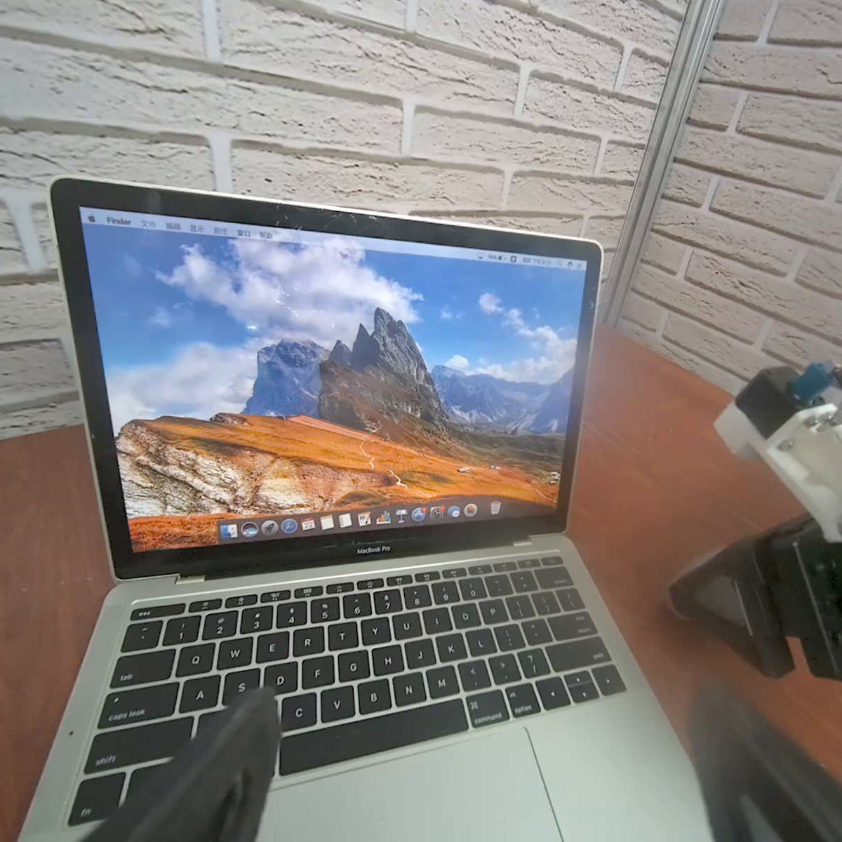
Q: How far in the gripper's pointing direction does the laptop near (332,366) lie beyond the fingertips?
A: 8.5 inches.
Q: Should the TCP slide left or right to align with the laptop near (332,366)?
A: Left.
